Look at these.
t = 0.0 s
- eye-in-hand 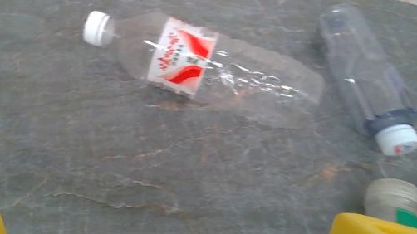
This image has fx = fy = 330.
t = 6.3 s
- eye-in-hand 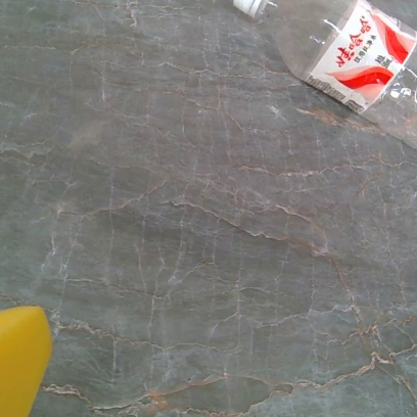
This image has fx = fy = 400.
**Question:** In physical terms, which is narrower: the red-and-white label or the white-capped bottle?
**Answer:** the red-and-white label

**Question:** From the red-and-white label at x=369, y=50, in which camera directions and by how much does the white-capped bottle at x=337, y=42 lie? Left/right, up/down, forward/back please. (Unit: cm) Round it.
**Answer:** left: 2 cm, up: 1 cm, forward: 0 cm

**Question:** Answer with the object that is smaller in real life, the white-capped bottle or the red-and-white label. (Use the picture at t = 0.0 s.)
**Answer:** the red-and-white label

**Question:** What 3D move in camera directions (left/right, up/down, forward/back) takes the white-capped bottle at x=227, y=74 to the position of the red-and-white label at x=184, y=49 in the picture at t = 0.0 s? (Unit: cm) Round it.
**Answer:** left: 4 cm, up: 2 cm, back: 0 cm

